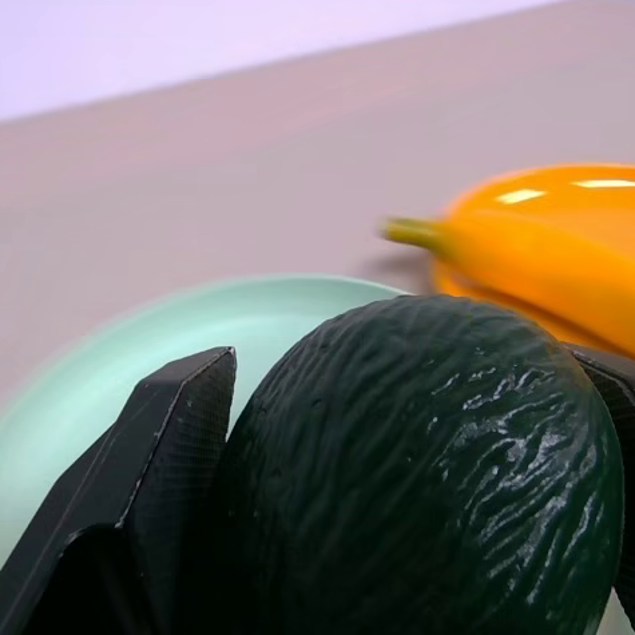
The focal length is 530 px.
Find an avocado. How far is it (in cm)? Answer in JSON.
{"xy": [417, 481], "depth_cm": 5.9}
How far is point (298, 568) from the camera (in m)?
0.059
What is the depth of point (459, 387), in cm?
6.6
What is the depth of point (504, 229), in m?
0.222
